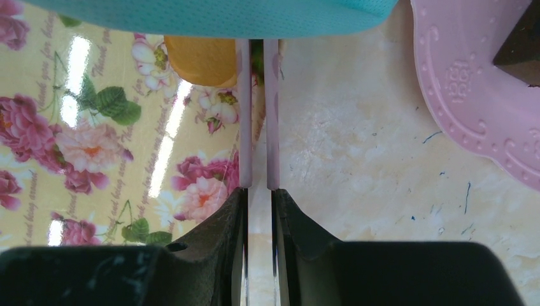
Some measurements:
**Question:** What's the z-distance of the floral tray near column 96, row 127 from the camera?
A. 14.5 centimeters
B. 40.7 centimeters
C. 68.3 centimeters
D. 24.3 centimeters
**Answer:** A.

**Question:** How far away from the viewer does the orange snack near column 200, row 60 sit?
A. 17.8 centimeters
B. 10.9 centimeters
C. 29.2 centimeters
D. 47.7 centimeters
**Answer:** B.

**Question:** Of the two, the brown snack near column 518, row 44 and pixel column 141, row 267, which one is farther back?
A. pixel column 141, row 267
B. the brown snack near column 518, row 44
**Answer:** B.

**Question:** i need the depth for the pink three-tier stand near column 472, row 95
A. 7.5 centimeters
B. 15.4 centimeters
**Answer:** B.

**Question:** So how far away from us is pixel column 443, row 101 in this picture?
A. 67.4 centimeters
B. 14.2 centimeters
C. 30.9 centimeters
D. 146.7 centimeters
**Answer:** B.

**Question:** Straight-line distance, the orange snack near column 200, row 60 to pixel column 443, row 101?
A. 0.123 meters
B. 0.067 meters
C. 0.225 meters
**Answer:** A.

